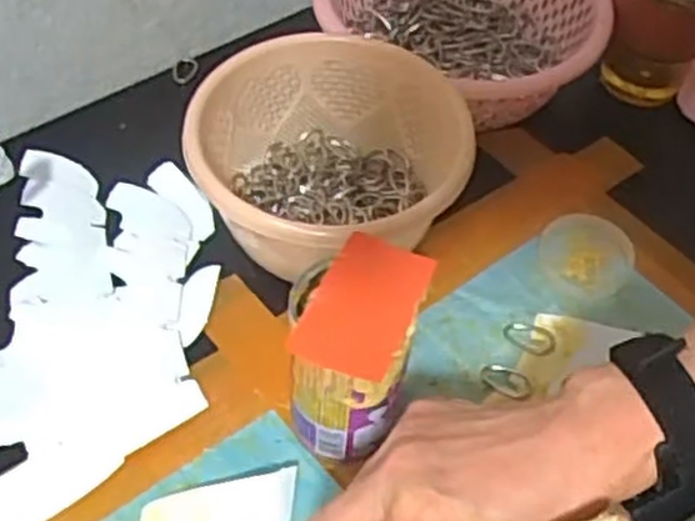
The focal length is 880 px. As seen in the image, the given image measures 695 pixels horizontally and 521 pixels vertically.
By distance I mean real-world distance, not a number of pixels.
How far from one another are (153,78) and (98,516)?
0.350 meters

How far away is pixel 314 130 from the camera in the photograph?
0.642 metres

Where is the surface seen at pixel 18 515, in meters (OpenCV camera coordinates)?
(-0.179, 0.138, 0.490)

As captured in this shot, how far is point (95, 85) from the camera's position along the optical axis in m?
0.670

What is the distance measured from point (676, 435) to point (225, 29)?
509 millimetres

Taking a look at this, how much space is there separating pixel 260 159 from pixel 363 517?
325 millimetres

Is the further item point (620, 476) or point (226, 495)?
point (226, 495)

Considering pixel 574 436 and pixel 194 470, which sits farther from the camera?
pixel 194 470

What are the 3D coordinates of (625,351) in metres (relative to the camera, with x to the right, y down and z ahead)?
(0.121, 0.040, 0.379)

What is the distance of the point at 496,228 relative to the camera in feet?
2.089

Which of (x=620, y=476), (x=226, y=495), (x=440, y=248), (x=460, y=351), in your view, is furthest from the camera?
(x=440, y=248)

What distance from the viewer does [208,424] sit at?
53.4 cm

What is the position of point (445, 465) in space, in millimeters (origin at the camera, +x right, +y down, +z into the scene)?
(40, 83, 358)

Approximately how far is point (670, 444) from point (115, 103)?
0.492 m

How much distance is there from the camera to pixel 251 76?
58.3cm

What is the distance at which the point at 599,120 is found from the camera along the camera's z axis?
2.281 ft

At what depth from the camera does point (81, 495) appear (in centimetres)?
50.1

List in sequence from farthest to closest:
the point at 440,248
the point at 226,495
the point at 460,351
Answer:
the point at 440,248, the point at 460,351, the point at 226,495

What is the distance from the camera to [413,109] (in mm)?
606

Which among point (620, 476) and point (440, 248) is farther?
point (440, 248)

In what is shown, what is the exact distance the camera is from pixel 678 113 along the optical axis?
0.702 meters

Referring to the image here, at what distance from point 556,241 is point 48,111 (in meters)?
0.384

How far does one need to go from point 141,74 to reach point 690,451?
0.507 m
